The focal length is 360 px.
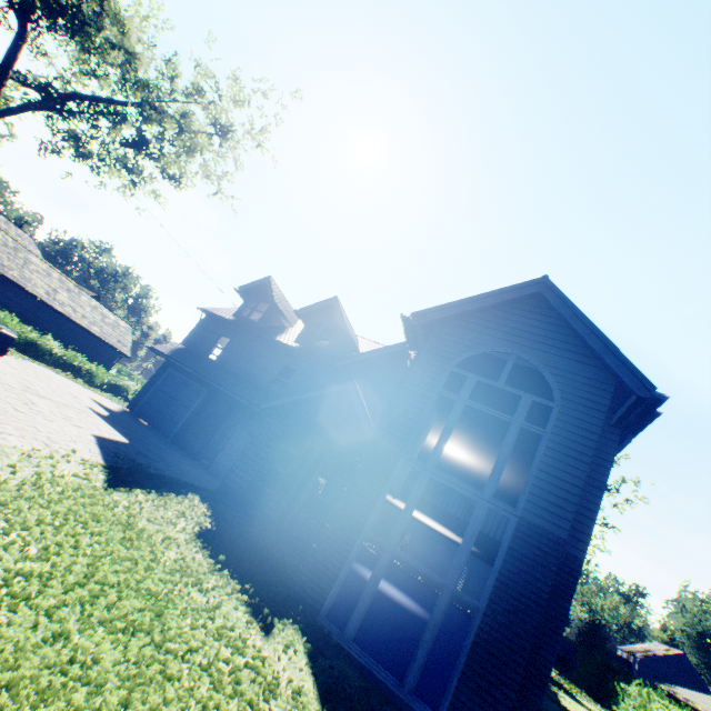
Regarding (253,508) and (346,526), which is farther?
(253,508)

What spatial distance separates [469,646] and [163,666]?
15.4 ft

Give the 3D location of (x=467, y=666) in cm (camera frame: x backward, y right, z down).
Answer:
(-586, 184, 512)

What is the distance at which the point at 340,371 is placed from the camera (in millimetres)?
16938

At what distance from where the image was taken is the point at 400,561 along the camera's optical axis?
29.7 metres

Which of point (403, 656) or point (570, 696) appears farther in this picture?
point (570, 696)

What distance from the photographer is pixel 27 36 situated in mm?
16312

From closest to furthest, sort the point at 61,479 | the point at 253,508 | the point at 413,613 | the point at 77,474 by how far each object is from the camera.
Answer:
the point at 61,479 → the point at 77,474 → the point at 253,508 → the point at 413,613

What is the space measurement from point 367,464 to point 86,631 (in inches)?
207

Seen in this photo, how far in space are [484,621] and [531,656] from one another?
1488mm

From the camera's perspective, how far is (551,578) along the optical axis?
20.2ft

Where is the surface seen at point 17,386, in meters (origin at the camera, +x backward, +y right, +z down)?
(-10.96, -10.43, 0.94)

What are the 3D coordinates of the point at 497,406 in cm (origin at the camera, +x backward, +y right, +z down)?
(-1089, 434, 155)

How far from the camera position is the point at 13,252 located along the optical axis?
77.5 feet

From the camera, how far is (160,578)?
579 centimetres

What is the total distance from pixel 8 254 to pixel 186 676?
2975cm

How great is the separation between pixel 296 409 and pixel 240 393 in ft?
13.6

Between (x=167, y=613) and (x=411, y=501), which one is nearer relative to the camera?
(x=167, y=613)

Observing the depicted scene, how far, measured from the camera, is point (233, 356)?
1931 cm

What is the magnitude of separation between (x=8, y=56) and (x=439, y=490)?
119ft

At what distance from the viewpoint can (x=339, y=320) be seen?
18.2 metres

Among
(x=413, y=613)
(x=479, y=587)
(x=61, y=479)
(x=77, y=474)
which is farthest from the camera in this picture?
(x=479, y=587)

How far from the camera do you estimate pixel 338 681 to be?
5398 millimetres
